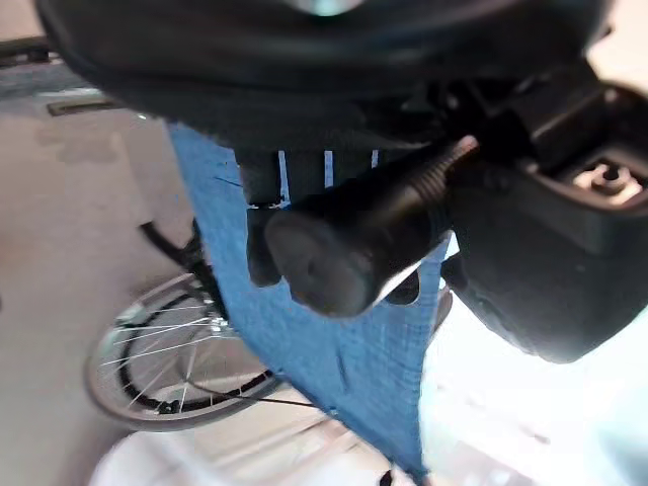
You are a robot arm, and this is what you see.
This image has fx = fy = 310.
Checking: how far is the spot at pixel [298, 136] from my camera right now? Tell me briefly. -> 6.9 centimeters or so.
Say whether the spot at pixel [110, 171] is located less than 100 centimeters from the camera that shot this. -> yes
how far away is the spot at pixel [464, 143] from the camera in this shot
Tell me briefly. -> 7.5 centimeters.
